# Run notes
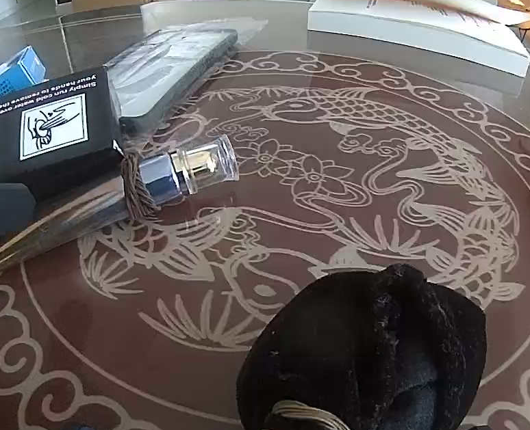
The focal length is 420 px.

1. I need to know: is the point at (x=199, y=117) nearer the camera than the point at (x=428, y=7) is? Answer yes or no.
Yes
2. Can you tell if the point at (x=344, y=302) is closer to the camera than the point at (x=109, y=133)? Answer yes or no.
Yes
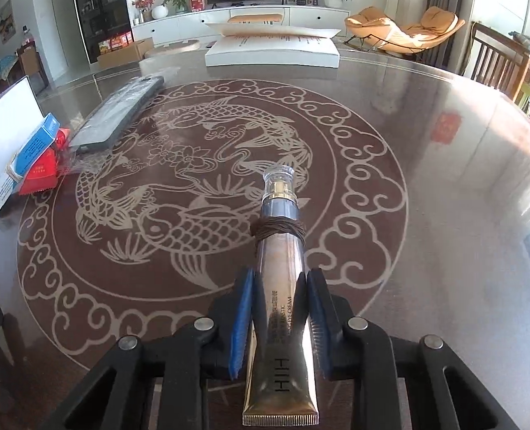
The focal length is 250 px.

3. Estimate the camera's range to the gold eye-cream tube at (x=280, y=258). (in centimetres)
Relative to the camera, the gold eye-cream tube at (x=280, y=258) sits at a depth of 11.1 cm.
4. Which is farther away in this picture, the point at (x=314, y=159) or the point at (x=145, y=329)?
Measured from the camera, the farther of the point at (x=314, y=159) and the point at (x=145, y=329) is the point at (x=314, y=159).
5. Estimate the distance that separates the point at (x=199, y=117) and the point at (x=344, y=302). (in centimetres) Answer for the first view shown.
The estimated distance from the point at (x=344, y=302) to the point at (x=199, y=117) is 16.9 cm.
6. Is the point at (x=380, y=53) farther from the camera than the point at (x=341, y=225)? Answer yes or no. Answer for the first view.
Yes
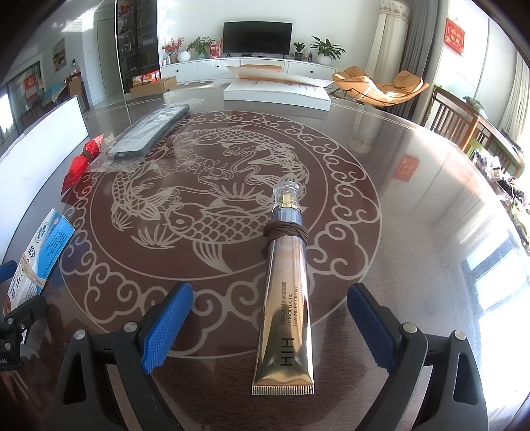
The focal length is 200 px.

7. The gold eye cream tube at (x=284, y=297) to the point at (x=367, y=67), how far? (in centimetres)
As the crow flies, the gold eye cream tube at (x=284, y=297) to the point at (x=367, y=67) is 288.6 cm.
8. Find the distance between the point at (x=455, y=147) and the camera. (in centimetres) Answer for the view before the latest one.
From where the picture was taken, the point at (x=455, y=147) is about 20.2 cm away.
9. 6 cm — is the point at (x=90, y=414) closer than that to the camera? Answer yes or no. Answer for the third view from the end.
No
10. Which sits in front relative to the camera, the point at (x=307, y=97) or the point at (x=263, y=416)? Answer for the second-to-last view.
Checking the point at (x=307, y=97) against the point at (x=263, y=416), the one with less depth is the point at (x=263, y=416).
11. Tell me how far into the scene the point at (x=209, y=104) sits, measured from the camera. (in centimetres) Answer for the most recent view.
The point at (x=209, y=104) lies at roughly 31.2 cm from the camera.
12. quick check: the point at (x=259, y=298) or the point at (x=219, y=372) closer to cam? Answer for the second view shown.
Of the point at (x=259, y=298) and the point at (x=219, y=372), nearest the camera position is the point at (x=219, y=372).
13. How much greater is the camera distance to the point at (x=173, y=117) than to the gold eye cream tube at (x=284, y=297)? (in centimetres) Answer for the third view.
Depth-wise, the point at (x=173, y=117) exceeds the gold eye cream tube at (x=284, y=297) by 15.3 cm.
